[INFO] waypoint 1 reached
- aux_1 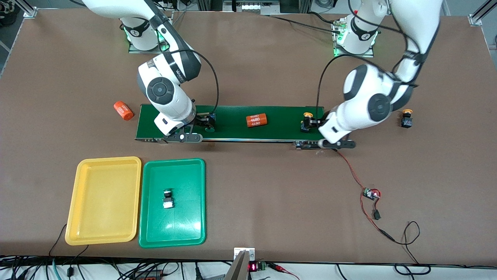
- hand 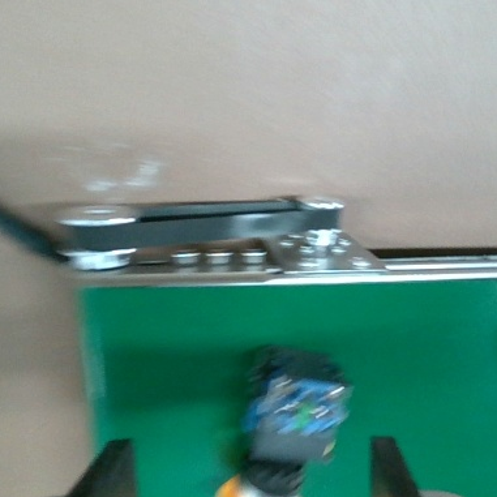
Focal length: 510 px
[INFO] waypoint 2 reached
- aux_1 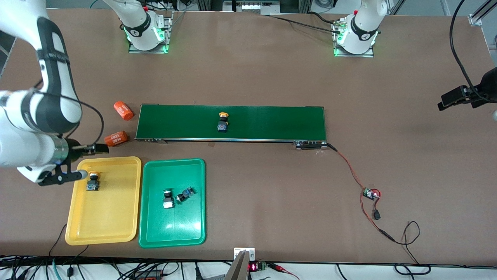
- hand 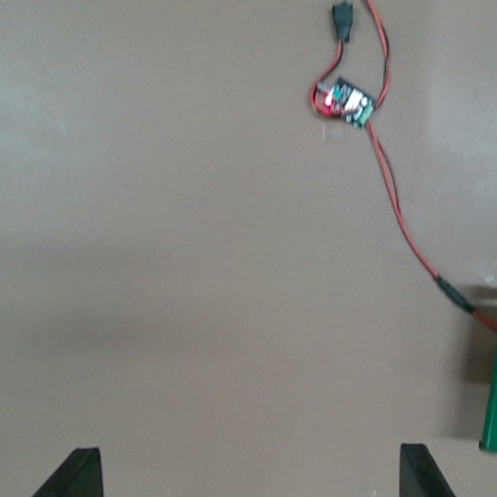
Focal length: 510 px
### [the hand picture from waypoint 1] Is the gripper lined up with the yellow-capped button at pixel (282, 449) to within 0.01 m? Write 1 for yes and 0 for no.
0

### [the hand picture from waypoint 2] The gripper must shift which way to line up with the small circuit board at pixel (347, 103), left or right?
right

